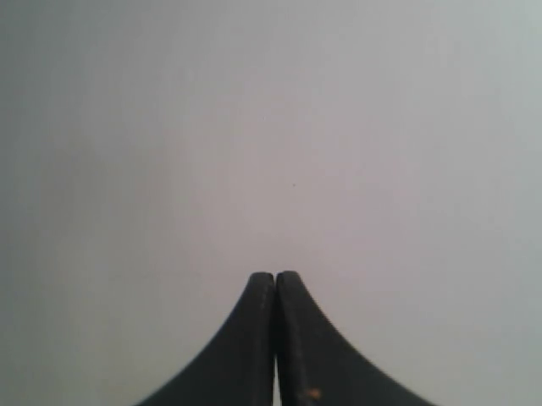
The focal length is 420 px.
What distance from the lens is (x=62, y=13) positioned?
1.161ft

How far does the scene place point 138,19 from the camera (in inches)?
14.07

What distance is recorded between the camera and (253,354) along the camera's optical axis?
7.5 centimetres

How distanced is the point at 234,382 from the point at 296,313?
0.027 meters

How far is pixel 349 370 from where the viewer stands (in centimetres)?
7.0

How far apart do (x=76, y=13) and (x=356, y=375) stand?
379mm

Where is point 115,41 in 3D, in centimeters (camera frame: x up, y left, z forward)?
(12.3, 13.0, 35.6)

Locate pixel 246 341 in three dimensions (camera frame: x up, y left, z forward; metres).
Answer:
(-0.030, 0.004, 0.080)

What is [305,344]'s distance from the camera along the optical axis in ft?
0.258

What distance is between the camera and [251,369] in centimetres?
7.1

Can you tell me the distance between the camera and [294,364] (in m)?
0.073

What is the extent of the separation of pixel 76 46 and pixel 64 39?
0.037ft

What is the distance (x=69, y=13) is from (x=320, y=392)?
1.257 ft

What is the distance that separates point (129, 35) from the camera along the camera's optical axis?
0.357 metres

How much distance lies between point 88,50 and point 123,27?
3.5 cm

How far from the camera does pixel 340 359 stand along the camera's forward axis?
73 millimetres

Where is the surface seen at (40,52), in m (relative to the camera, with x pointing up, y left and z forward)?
(0.112, 0.191, 0.352)

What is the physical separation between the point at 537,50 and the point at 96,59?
38.5 centimetres
